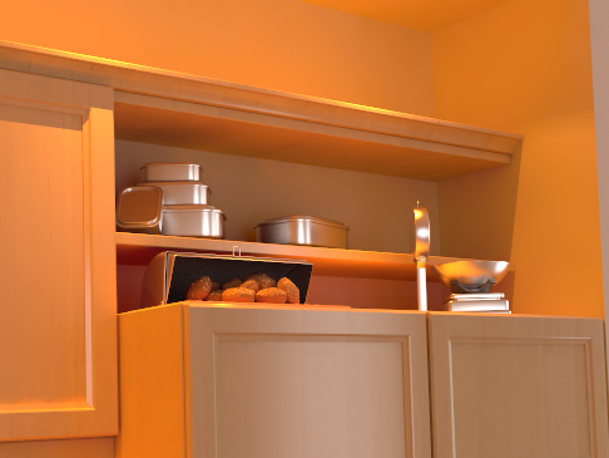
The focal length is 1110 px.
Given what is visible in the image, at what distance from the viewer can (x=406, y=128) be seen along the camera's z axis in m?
2.82

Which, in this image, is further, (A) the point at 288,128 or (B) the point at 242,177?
(B) the point at 242,177

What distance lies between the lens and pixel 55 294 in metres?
2.21

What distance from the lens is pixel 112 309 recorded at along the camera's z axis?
89.2 inches

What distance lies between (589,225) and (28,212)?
1407 millimetres

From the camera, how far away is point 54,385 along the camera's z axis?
218 centimetres

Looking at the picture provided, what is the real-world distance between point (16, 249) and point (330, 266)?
0.88 meters

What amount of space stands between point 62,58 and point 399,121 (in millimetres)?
888

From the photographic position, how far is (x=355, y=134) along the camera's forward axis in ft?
9.02

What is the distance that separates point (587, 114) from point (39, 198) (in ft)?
4.65

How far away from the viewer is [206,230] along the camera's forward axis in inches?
99.3

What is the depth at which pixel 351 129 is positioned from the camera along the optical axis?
2.74 metres

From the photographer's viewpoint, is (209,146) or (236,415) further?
(209,146)

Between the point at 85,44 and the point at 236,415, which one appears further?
the point at 85,44

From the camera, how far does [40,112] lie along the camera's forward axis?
225 centimetres

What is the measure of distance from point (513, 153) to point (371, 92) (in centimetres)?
45

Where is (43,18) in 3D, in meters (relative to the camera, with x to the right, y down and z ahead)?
(-0.60, -0.48, 2.64)

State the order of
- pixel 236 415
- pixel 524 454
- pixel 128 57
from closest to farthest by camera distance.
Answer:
pixel 236 415
pixel 524 454
pixel 128 57

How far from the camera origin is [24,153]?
7.27ft

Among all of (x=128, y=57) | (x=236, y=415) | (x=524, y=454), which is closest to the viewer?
(x=236, y=415)

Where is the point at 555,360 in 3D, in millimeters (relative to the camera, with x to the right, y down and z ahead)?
(607, 317, 2640)

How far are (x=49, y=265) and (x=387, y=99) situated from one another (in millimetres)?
1337

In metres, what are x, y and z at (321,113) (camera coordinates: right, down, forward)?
(0.04, -0.27, 2.67)
